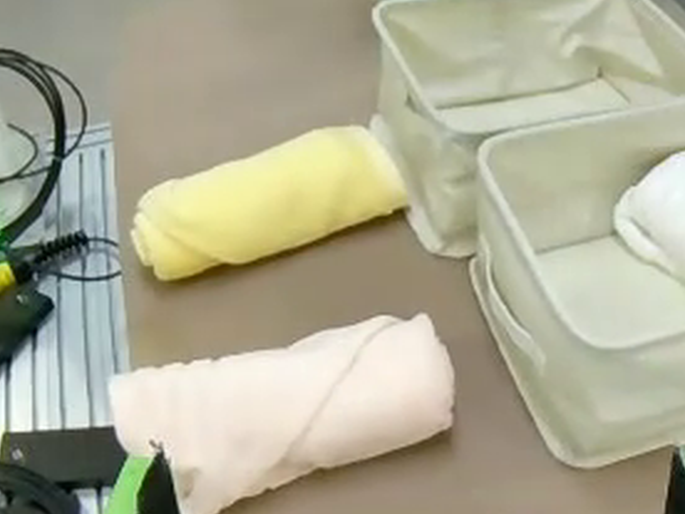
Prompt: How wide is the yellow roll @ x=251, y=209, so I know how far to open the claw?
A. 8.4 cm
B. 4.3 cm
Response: A

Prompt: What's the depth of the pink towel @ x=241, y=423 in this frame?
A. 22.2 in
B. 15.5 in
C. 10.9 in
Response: A

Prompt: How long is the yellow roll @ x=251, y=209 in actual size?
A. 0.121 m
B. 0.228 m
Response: B

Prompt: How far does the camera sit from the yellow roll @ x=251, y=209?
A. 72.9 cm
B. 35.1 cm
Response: A

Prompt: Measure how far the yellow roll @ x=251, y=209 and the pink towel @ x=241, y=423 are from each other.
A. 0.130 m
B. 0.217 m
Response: B

